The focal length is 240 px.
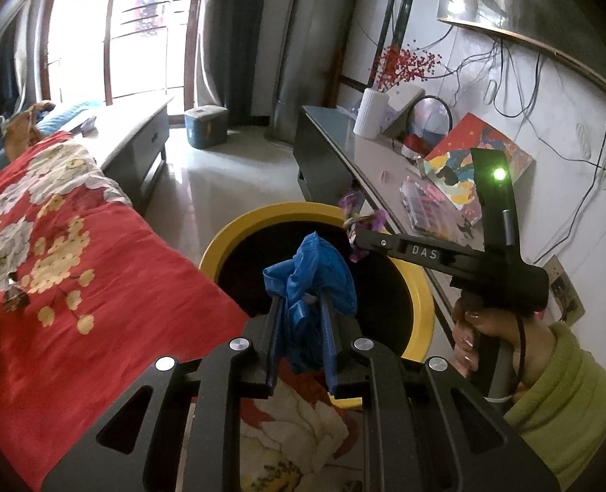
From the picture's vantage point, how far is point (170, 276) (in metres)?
0.155

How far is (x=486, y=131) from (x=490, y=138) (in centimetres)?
2.9

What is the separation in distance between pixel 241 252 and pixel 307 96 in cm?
155.4

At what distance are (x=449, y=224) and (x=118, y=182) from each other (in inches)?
39.57

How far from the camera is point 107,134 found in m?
0.651

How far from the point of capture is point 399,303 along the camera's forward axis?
30.0 cm

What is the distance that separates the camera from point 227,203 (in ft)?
3.658

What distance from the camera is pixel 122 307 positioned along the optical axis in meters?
0.126

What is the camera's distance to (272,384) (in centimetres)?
6.6

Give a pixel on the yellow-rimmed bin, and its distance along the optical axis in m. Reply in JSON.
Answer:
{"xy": [420, 302], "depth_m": 0.262}

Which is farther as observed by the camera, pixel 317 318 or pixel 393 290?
pixel 393 290

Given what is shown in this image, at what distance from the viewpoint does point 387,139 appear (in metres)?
0.876

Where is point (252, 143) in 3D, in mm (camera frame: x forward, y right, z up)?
(1614, -365, 743)

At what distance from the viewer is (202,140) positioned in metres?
1.419

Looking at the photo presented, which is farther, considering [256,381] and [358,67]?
[358,67]

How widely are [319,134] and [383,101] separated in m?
0.283

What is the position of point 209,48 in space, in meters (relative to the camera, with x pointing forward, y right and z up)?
(1.137, -0.627, 1.339)

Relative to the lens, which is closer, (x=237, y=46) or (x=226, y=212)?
(x=226, y=212)
